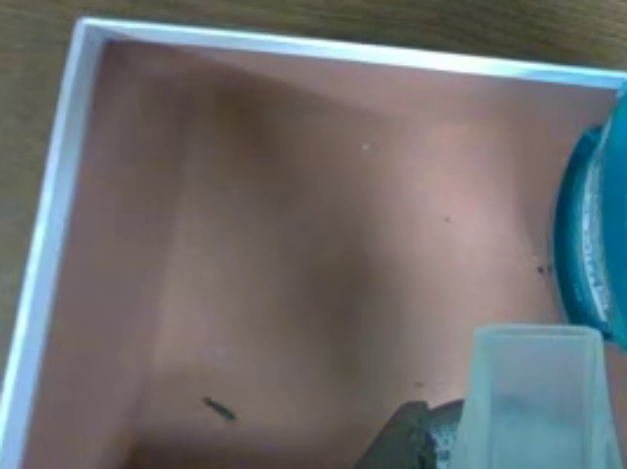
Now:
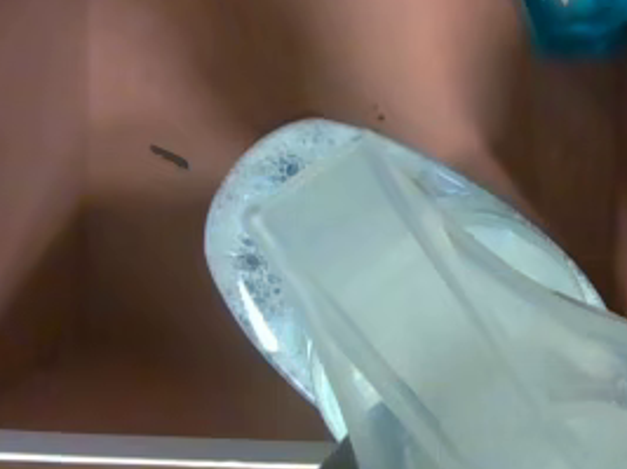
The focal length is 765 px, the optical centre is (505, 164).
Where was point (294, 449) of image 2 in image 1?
out of view
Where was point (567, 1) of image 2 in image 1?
[605, 319]
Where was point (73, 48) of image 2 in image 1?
[150, 301]
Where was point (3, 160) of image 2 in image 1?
[81, 417]
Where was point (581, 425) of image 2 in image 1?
out of view
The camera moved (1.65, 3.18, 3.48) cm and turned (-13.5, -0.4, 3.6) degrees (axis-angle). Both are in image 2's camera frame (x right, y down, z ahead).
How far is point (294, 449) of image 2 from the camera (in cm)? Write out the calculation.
Same point in image 1: out of view, so can't triangulate
Depth by eye ≈ 19.7 cm
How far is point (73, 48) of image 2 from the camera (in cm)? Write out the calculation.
Same point in image 1: (150, 301)
Lens distortion: small
With the camera's turn undone = (150, 301) rotated by (13.5, 0.4, -3.6) degrees = (166, 141)
Shift in x = 166 − 73 = 93 px
Pixels from centre = 166 − 505 = -339 px
Depth = (focal length × move right − pixels from centre × move ahead) / shift = (765 × 1.65 − (-339) × 3.48) / 93 = (1262.25 − (-1179.72)) / 93 = 2441.97 / 93 = 26.3 cm
